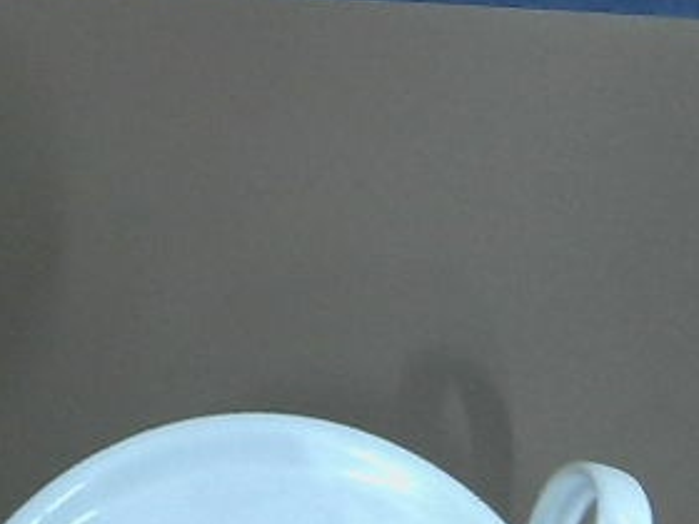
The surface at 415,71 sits 385mm from the camera.
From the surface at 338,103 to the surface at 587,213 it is 89mm.
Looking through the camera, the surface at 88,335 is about 367mm away.
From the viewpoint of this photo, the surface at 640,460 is 396mm away.
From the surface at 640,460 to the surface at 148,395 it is 159mm.
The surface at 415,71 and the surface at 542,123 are 45mm apart.
